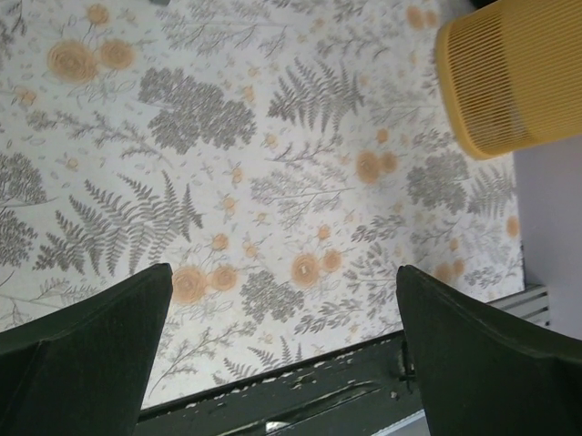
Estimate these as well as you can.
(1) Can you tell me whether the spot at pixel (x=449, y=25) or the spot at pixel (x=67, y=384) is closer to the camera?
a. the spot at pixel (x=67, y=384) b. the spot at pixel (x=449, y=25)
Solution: a
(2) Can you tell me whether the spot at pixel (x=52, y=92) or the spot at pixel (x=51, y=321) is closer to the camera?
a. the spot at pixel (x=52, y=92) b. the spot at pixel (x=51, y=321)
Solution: b
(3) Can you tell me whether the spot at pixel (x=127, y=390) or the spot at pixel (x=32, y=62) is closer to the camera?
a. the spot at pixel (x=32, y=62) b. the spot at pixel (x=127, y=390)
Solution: b
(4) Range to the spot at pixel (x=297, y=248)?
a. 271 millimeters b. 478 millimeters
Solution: b
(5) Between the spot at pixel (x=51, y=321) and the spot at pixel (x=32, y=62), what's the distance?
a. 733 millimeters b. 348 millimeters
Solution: b
